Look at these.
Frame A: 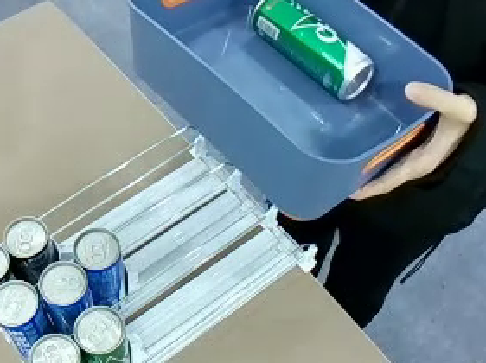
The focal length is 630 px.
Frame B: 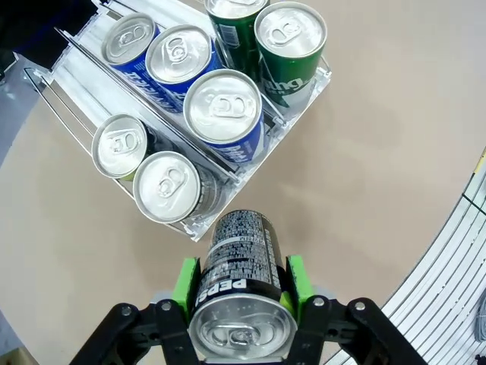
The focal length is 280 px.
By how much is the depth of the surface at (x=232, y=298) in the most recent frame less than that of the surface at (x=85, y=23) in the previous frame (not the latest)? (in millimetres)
2155 mm
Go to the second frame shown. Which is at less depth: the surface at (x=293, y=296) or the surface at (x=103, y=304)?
The surface at (x=293, y=296)
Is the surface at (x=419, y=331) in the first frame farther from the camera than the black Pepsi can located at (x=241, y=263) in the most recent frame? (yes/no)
Yes
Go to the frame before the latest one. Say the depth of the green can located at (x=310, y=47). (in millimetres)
Around 614 mm
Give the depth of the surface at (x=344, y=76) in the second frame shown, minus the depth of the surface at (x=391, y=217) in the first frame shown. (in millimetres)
-552 mm
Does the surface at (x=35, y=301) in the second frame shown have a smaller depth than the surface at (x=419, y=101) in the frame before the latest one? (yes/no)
Yes
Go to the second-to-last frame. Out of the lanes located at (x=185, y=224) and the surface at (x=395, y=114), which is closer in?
The surface at (x=395, y=114)
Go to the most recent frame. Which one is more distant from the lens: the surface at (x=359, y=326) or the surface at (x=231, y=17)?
The surface at (x=231, y=17)
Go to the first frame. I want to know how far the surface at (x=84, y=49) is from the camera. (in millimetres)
Around 1003 mm
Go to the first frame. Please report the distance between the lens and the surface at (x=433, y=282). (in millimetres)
Around 1874 mm
